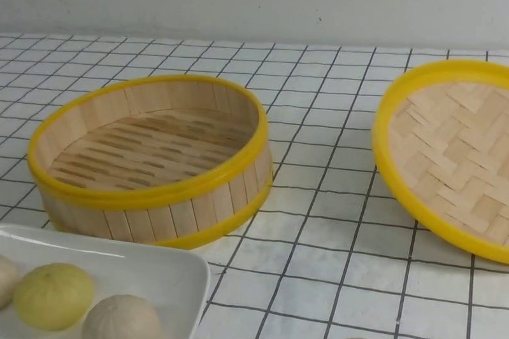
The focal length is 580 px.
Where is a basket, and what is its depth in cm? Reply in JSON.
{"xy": [150, 161], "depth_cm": 57.6}
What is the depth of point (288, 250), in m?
0.493
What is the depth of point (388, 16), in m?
0.776
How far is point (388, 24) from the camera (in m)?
0.783
